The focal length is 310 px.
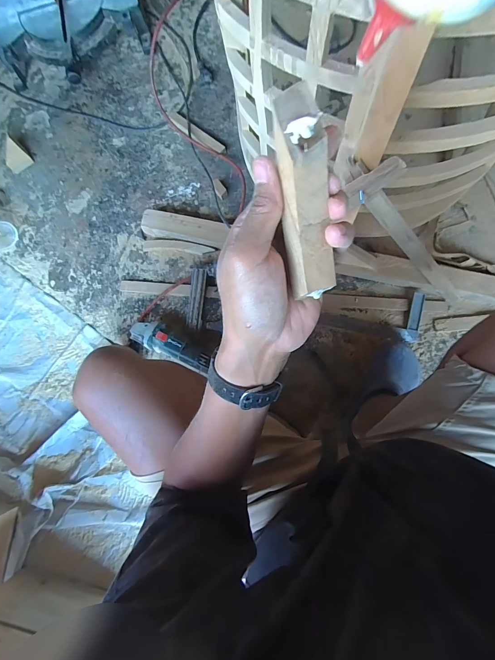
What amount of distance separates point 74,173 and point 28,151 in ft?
0.51

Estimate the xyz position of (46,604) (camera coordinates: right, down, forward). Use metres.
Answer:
(-0.448, 0.611, 0.685)

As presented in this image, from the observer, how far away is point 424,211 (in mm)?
681

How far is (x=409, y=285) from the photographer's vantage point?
2.546 ft

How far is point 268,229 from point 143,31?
1.10 meters

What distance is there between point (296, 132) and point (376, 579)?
0.30 meters

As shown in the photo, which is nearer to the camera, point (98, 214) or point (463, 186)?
point (463, 186)

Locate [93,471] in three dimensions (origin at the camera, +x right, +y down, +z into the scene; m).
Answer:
(-0.384, 0.352, 0.770)

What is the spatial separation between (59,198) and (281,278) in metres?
0.96

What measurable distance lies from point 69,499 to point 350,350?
0.78 meters

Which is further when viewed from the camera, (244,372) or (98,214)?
(98,214)

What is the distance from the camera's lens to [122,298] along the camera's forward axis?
0.84 meters

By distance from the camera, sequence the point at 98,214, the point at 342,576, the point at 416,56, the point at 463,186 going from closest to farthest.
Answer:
the point at 342,576 < the point at 416,56 < the point at 463,186 < the point at 98,214

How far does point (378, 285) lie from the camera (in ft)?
2.60

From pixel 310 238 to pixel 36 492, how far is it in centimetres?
92.3

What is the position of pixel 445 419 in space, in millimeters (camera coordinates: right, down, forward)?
(275, 124, 432)

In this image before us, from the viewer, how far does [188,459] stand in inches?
12.49

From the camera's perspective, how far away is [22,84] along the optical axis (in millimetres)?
939

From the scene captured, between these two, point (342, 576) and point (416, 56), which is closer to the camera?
point (342, 576)

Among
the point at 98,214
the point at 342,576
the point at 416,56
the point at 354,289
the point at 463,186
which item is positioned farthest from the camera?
the point at 98,214

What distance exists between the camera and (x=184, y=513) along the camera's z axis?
28.3 centimetres

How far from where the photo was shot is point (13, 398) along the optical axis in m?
0.81

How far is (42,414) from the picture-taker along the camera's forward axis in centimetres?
80.1
